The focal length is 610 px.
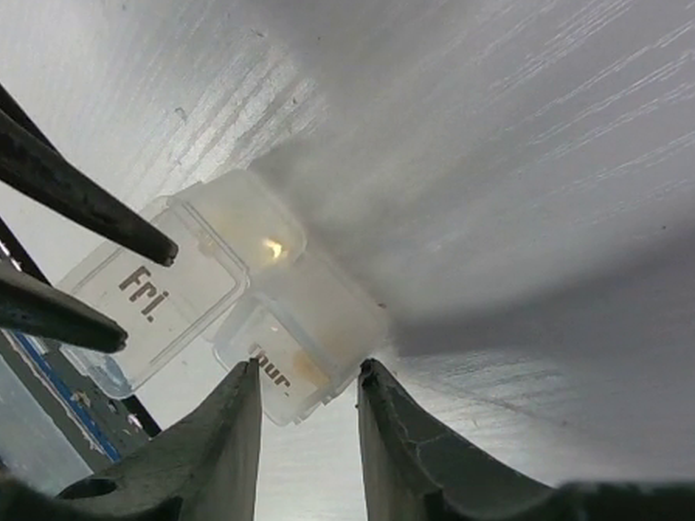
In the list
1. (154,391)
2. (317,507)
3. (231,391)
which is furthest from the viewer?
(154,391)

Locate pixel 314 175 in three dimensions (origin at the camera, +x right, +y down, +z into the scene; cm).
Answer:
(-0.7, -1.8, 13.5)

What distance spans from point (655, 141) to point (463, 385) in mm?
69

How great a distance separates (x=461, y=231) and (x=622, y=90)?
0.039 metres

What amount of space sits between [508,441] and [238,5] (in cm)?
11.2

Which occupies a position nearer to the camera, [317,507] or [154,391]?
[317,507]

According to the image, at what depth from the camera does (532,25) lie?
0.094 metres

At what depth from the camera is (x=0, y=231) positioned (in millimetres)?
267

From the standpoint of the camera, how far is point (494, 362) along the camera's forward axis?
0.131 m

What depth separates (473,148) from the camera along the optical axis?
10.9cm

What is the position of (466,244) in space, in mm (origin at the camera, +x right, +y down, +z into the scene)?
(23, -3, 120)

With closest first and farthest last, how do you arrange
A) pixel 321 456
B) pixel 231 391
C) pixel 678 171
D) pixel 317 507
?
pixel 678 171 → pixel 231 391 → pixel 321 456 → pixel 317 507

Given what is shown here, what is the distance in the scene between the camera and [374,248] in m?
0.135

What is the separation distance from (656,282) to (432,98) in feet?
0.160

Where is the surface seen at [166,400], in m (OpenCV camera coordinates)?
(-0.076, 0.059, 0.248)

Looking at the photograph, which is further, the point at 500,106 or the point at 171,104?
the point at 171,104

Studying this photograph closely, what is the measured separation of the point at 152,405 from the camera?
26.1 centimetres

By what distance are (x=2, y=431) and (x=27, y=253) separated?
0.283 m

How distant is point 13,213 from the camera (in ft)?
0.815

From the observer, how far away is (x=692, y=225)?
3.70 inches

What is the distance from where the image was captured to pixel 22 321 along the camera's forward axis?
0.100 meters

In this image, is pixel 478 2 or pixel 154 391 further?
pixel 154 391

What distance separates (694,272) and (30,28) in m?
0.178
